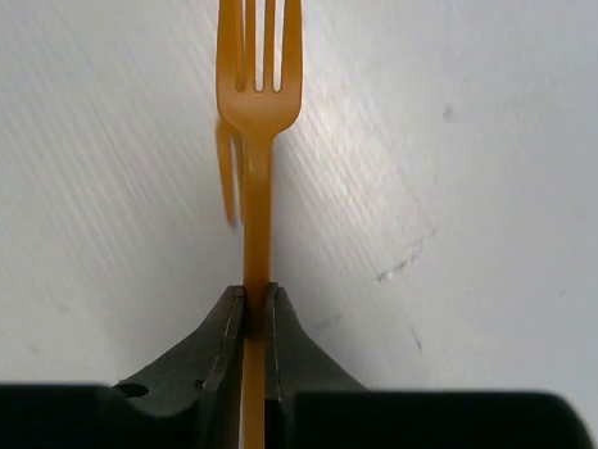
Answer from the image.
Prompt: Tell me the distance from the viewpoint to the spot at <519, 103>.
a. 13 inches
b. 8 inches
Response: b

Prompt: Measure the straight-line distance from the spot at <126, 27> to the spot at <42, 185>.
a. 2 inches
b. 1 inch
c. 3 inches
Response: c

Prompt: Give an estimate of the distance between the spot at <132, 294> and the spot at <519, 103>.
a. 14 inches
b. 4 inches
c. 7 inches
d. 25 inches
Response: c

Prompt: Tell me the distance from the viewpoint to the spot at <104, 125>.
a. 4 inches
b. 8 inches
Response: b

